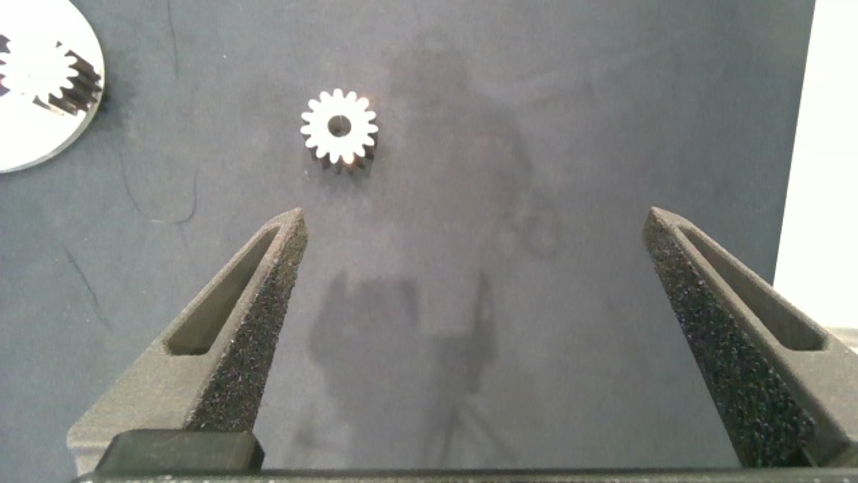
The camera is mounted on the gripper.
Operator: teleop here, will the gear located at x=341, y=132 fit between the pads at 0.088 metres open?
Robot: Yes
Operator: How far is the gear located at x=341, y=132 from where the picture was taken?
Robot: 0.31 metres
